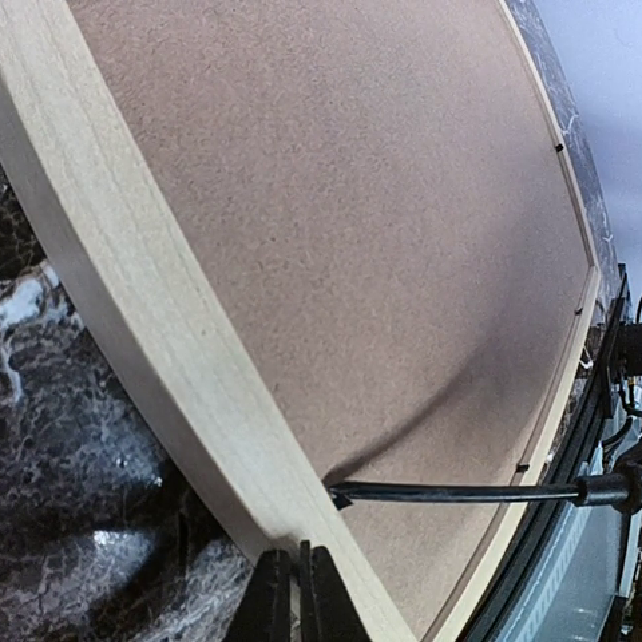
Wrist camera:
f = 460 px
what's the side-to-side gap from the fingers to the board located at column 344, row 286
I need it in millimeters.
right by 13 mm
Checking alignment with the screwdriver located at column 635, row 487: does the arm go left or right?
right
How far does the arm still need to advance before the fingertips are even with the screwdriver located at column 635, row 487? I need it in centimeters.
approximately 0.9 cm
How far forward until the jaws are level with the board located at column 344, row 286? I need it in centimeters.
approximately 5.1 cm
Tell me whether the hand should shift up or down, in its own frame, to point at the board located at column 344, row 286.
up
